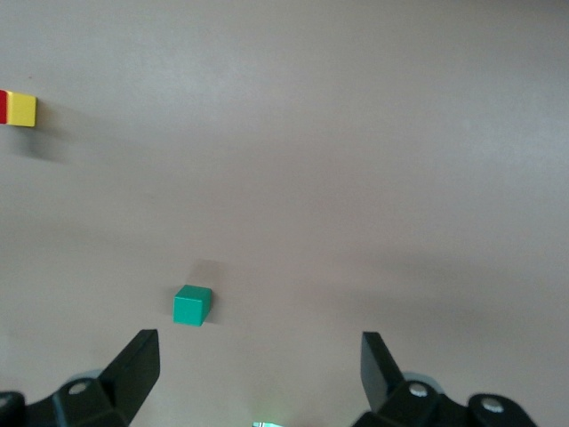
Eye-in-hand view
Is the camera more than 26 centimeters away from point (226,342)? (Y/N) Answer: Y
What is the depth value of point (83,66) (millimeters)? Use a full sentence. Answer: The z-distance from the camera to point (83,66) is 551 millimeters.
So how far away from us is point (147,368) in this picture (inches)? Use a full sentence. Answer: In camera coordinates, point (147,368) has a depth of 5.4 inches.
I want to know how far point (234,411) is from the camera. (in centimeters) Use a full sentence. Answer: Point (234,411) lies at roughly 66.1 centimeters from the camera.
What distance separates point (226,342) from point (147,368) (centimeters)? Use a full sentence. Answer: The distance from point (226,342) to point (147,368) is 52.7 centimeters.
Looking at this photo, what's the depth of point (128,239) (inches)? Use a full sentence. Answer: The distance between the lens and point (128,239) is 23.9 inches.
